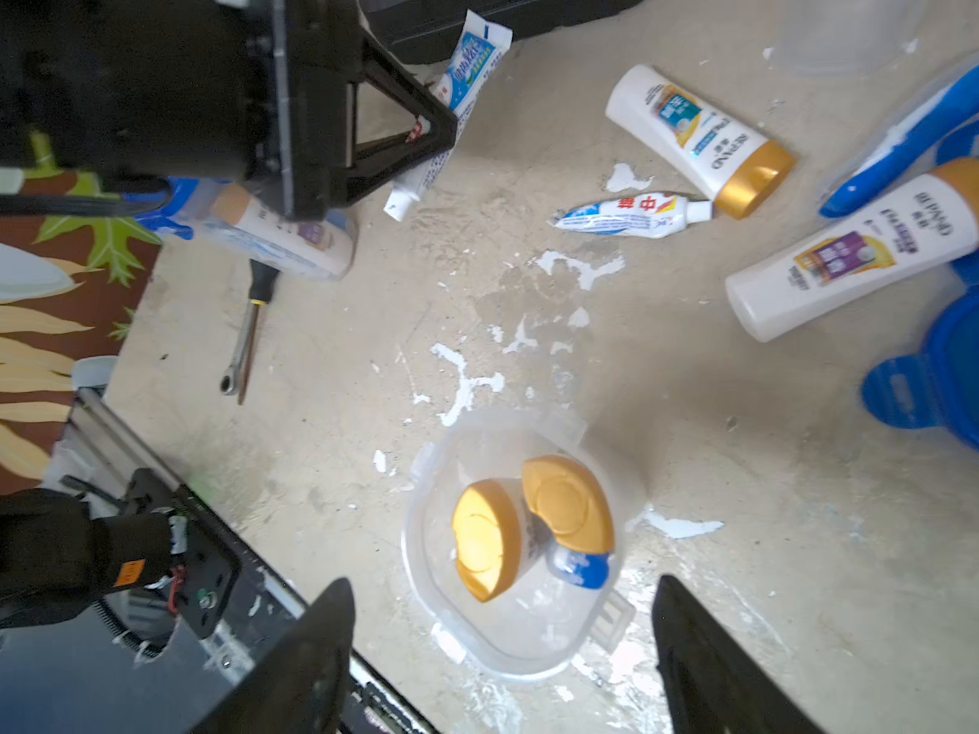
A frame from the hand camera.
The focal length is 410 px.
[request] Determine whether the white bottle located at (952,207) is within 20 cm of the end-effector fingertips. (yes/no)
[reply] no
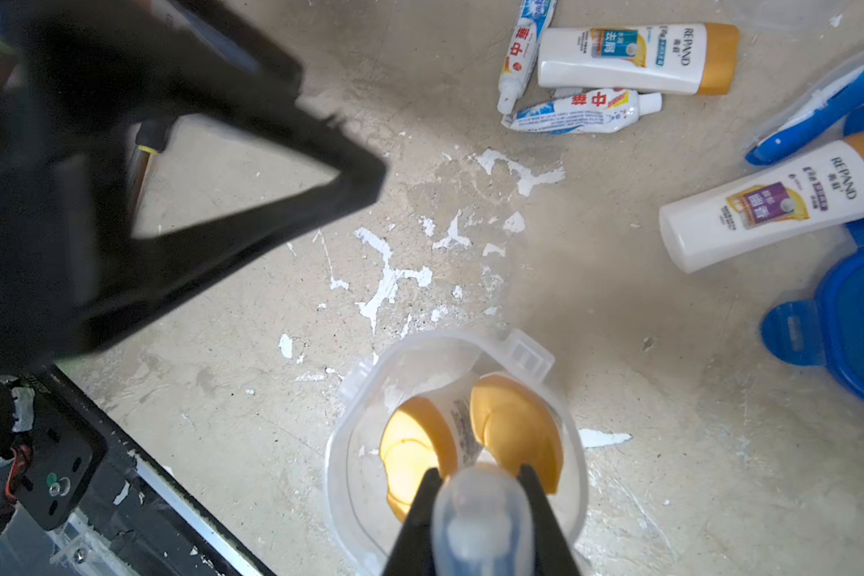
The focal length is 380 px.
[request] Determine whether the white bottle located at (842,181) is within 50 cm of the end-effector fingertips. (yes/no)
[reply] yes
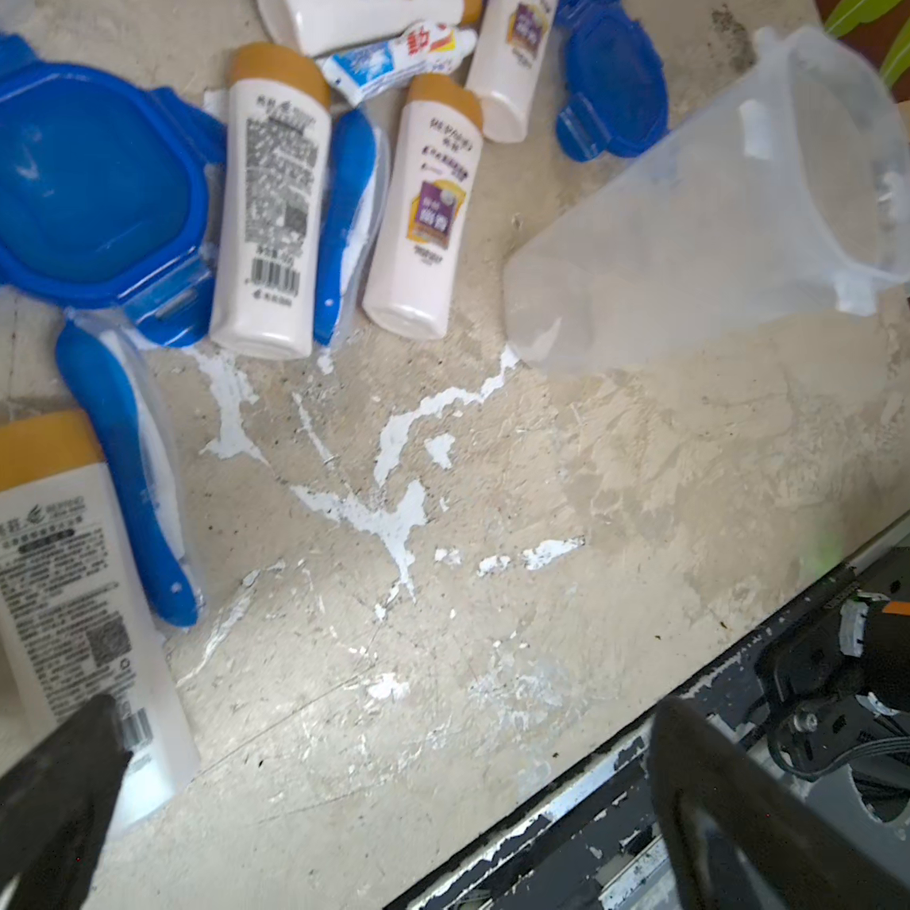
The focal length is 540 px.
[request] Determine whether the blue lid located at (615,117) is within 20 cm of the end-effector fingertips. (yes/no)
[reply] no
